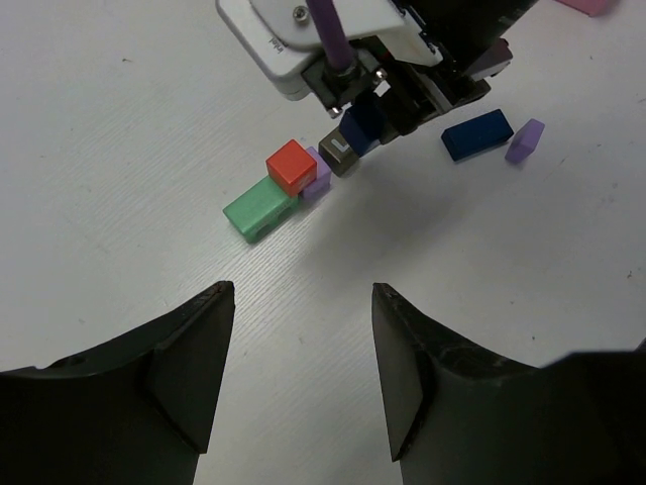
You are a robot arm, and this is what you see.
<question>The red cube located at 290,166: how wide?</question>
<answer>1.4 inches</answer>
<question>Compute the depth of the purple block located at 526,140 in camera coordinates.</question>
<answer>13.9 inches</answer>
